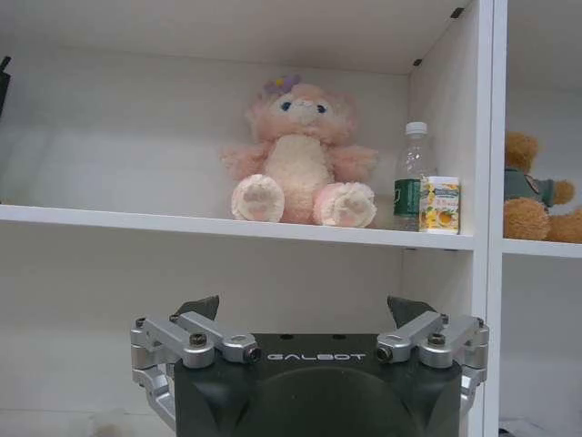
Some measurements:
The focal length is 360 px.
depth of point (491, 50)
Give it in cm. approx. 46.3cm
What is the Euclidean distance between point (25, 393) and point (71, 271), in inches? approx. 8.9in
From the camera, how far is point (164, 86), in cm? approx. 67.6cm
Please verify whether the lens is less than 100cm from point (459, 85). yes
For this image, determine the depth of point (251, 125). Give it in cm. approx. 61.0cm
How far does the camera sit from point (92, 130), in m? approx. 0.666m
